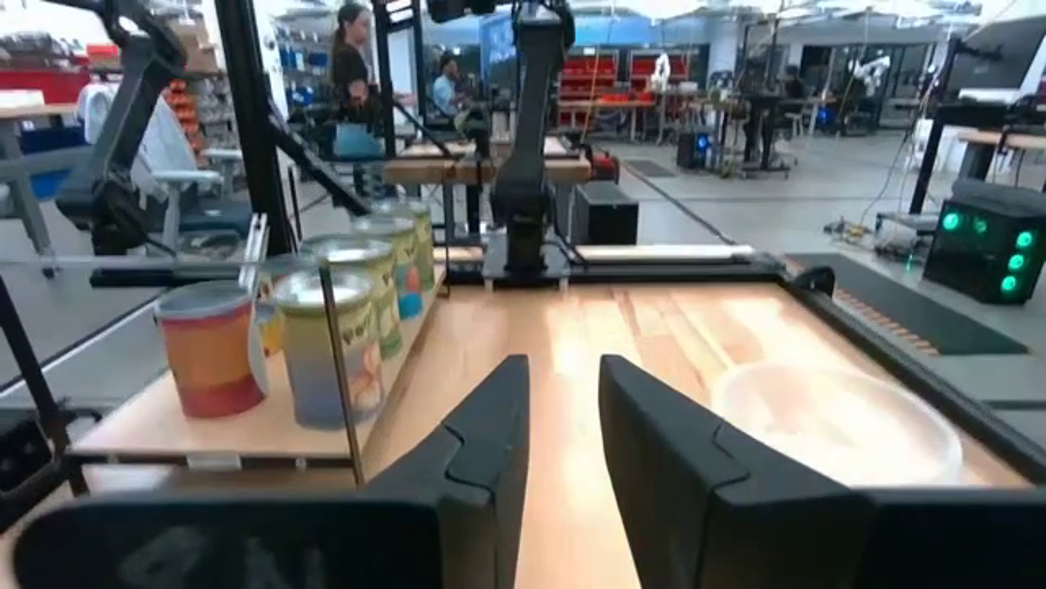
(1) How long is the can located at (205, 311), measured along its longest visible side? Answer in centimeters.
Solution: Around 10.1 cm, longest side.
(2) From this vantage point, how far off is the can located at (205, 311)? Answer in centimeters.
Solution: I'd estimate 36.5 cm.
